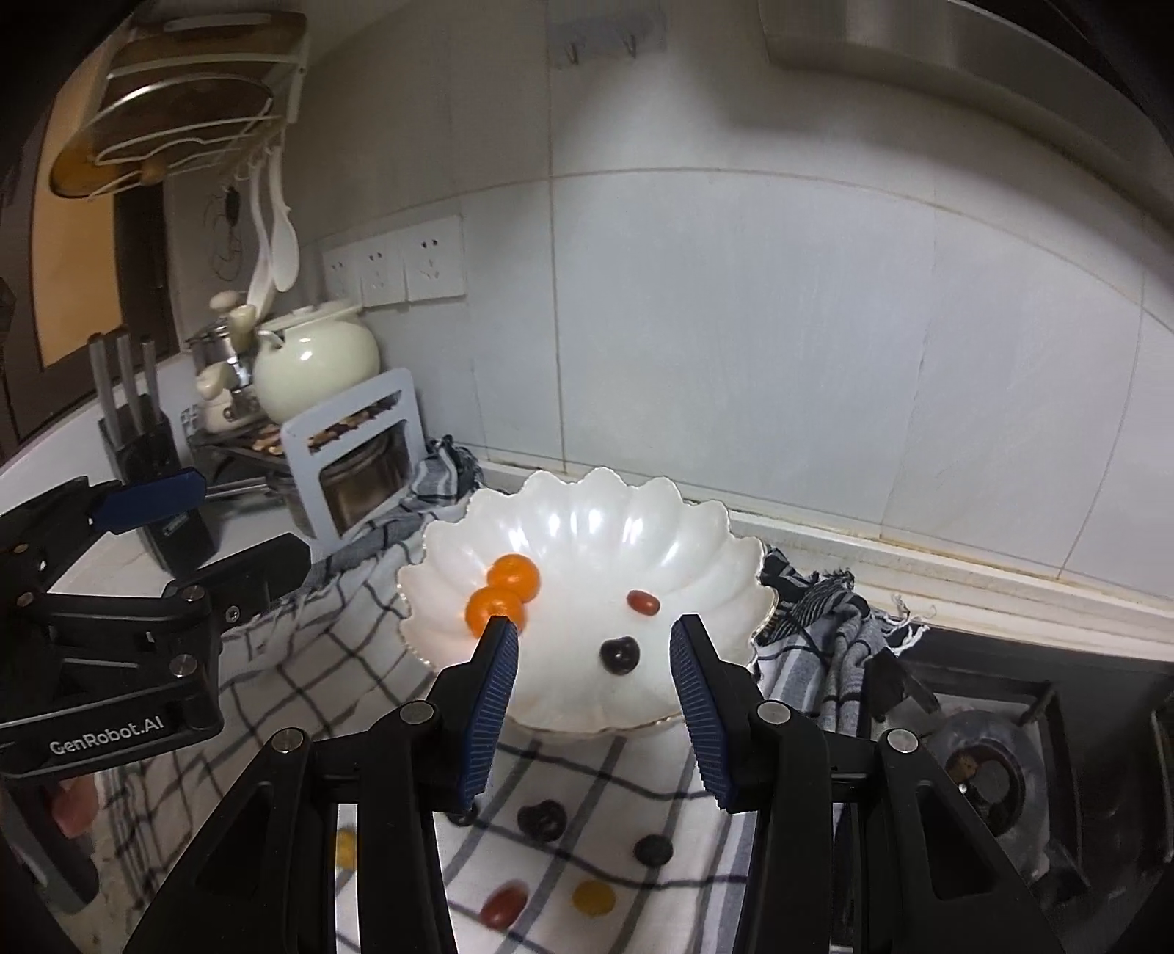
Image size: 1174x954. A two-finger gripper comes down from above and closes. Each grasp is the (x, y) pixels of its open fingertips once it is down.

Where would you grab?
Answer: [[505, 837], [583, 810]]

